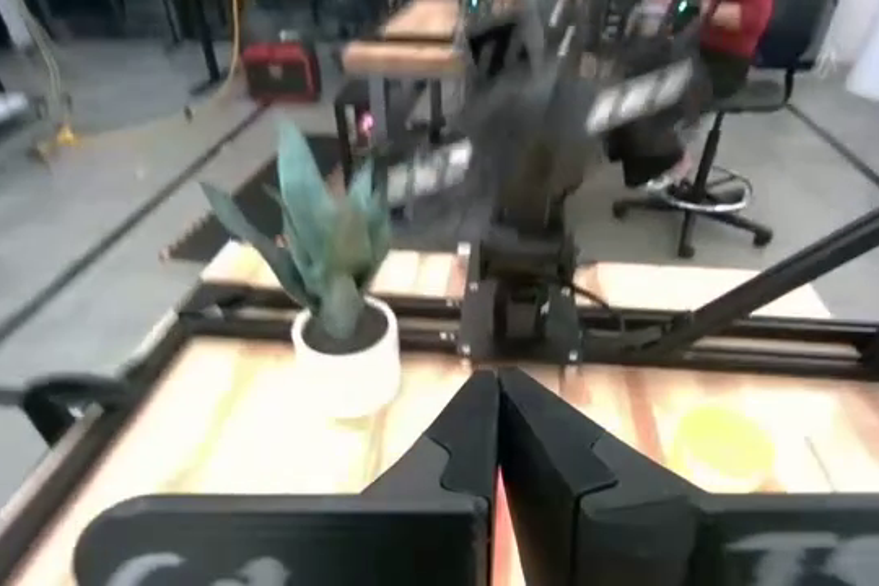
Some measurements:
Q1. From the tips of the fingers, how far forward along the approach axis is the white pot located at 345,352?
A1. 0.319 meters.

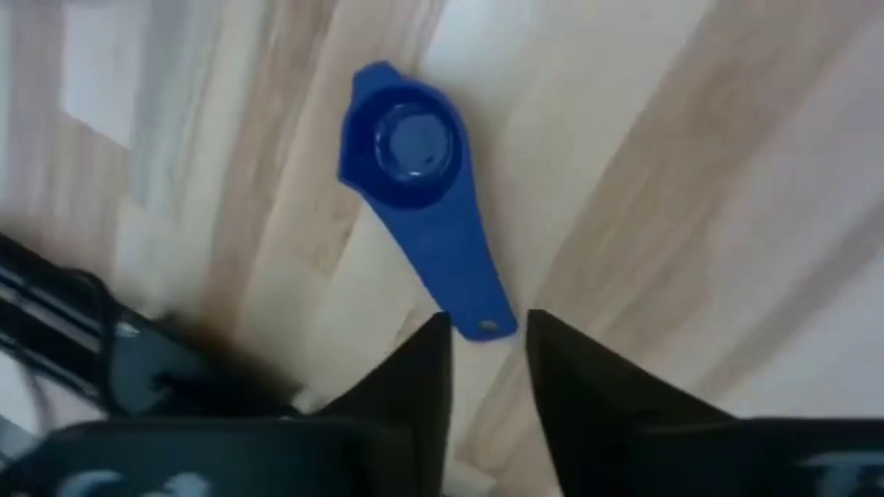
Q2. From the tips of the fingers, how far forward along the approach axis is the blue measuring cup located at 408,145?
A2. 0.104 meters.

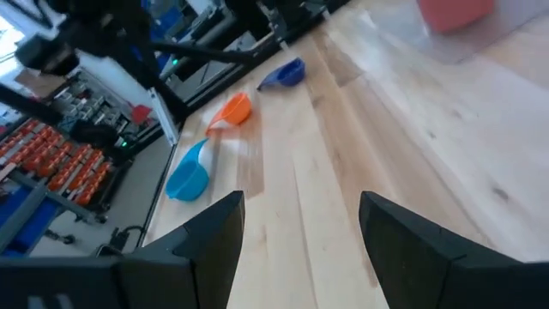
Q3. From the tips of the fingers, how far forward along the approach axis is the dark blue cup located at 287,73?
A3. 0.417 meters.

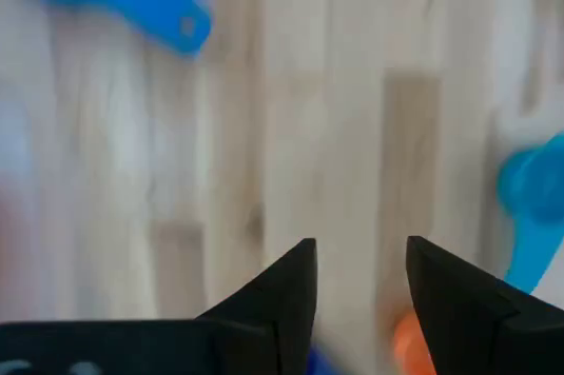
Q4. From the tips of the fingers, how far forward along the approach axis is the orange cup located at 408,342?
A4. 0.106 meters.

